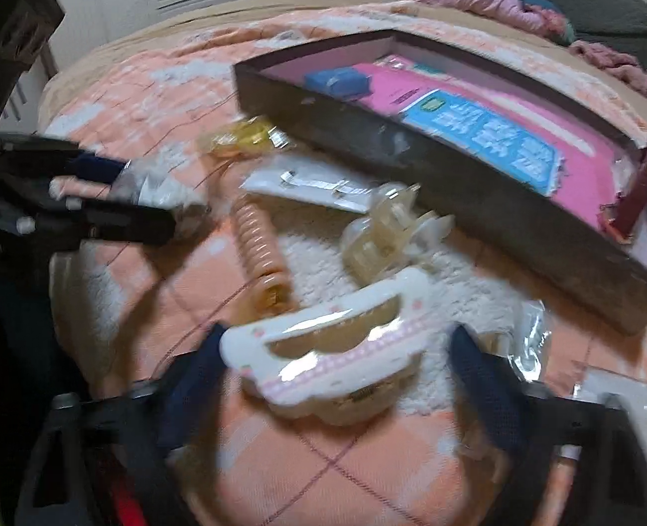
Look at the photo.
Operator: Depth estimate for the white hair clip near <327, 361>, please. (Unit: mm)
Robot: 91 millimeters
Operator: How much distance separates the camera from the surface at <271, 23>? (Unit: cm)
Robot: 34.7 centimeters
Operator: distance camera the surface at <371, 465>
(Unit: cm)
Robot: 8.9 centimeters
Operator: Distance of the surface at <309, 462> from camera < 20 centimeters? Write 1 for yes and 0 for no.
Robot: 1
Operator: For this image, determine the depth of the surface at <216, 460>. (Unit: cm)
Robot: 9.2 centimeters
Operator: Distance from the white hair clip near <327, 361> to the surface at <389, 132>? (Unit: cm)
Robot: 10.4 centimeters
